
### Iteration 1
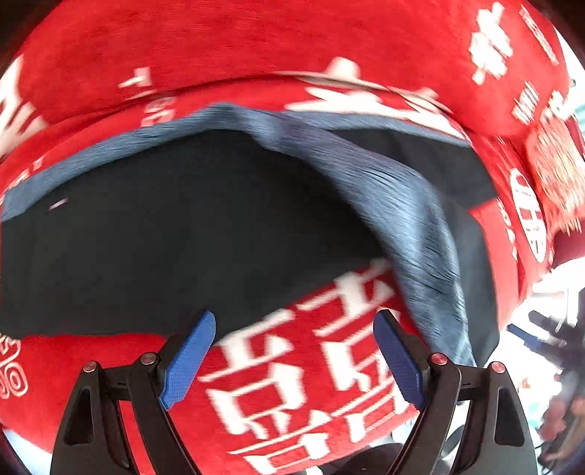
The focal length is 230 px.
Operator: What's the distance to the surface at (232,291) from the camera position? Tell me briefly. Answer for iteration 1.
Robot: Approximately 161 millimetres.

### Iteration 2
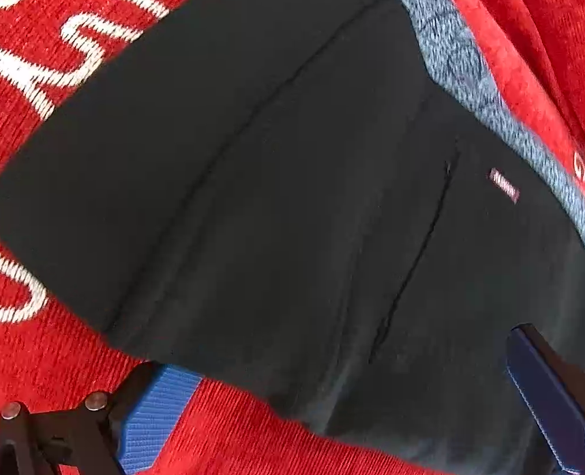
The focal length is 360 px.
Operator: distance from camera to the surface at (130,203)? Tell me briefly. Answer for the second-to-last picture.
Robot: It's roughly 160 millimetres from the lens.
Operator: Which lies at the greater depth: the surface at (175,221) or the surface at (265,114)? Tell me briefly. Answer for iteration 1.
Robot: The surface at (265,114), it's more distant.
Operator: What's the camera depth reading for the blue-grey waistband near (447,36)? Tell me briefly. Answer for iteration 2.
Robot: About 137 millimetres.
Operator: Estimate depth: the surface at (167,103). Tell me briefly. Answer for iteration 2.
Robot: Roughly 96 millimetres.
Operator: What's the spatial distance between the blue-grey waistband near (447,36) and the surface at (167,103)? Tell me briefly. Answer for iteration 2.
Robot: ~130 millimetres
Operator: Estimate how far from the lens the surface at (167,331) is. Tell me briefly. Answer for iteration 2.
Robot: It's roughly 93 millimetres from the lens.
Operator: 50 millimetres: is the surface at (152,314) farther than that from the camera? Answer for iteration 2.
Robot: Yep
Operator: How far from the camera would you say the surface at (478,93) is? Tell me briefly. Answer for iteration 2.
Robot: It's 148 millimetres away.
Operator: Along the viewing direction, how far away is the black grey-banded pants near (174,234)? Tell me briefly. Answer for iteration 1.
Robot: Depth: 161 millimetres.
